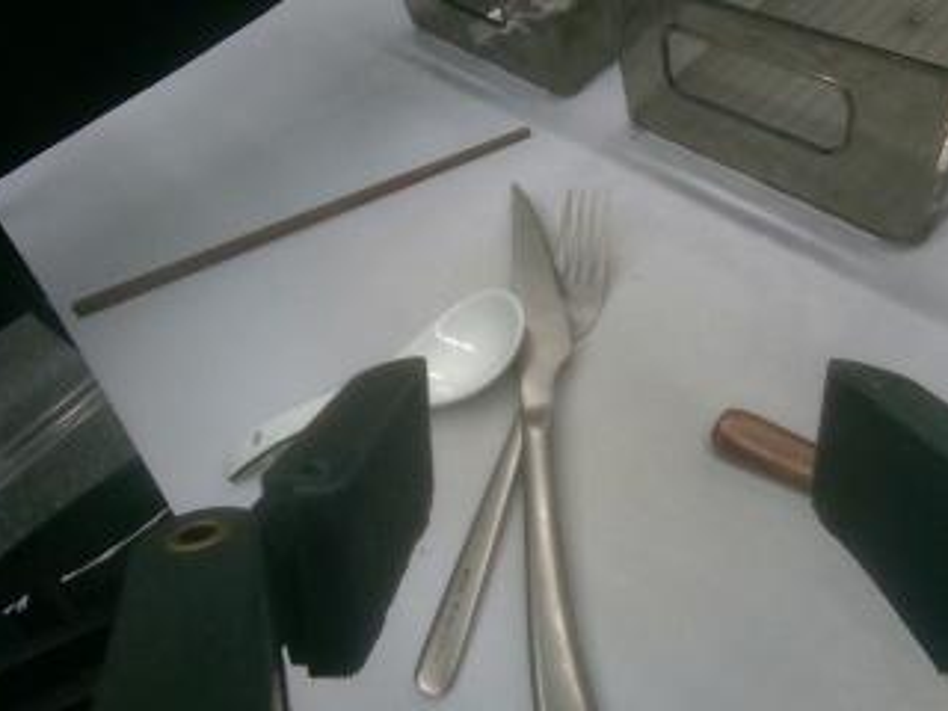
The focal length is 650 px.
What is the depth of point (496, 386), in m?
0.25
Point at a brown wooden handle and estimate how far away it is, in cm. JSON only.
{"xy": [762, 445], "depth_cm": 20.9}
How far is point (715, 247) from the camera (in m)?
0.27
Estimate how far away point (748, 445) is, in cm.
21.0
